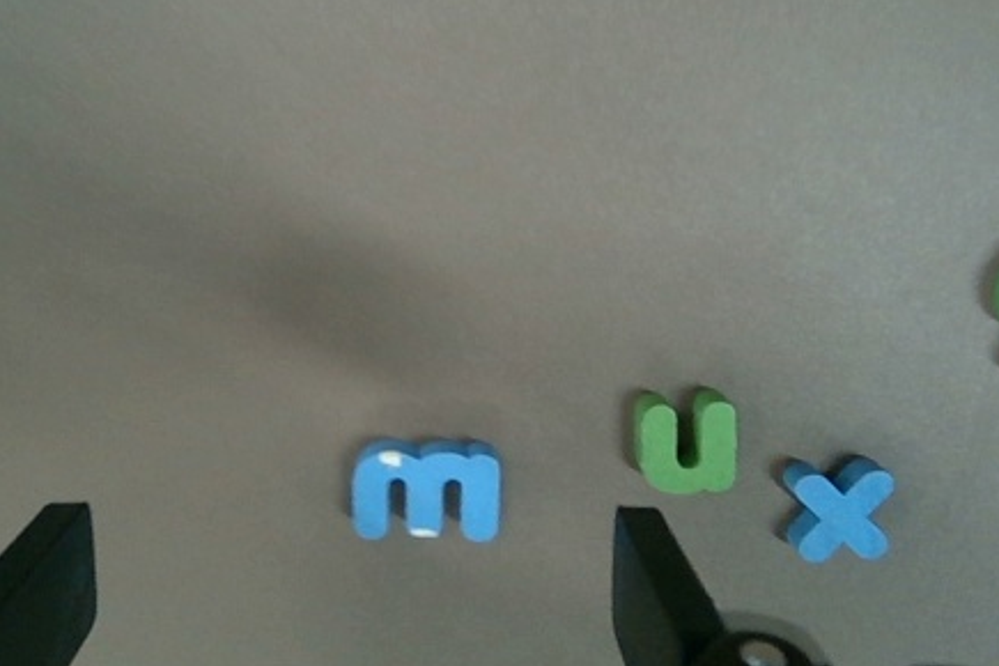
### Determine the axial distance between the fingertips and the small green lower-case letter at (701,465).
~2.2 in

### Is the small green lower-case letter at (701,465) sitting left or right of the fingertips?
Right

